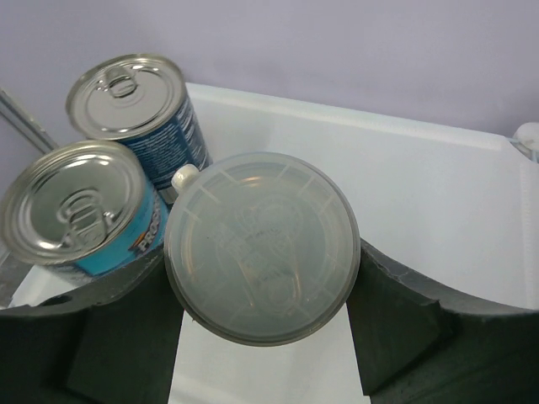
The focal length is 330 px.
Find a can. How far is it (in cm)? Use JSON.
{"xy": [85, 209], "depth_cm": 19.1}
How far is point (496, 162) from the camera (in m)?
0.296
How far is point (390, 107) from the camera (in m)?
0.371
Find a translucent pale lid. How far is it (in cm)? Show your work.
Pixel: (263, 237)
Opposite edges: (165, 249), (359, 249)
Size in the image = 359 - 165 = 194 px
Real size: about 6.5 cm
Distance from the camera = focal length * real size / size in the image = 330 * 6.5 / 194 = 11.1 cm
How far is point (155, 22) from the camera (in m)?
0.374
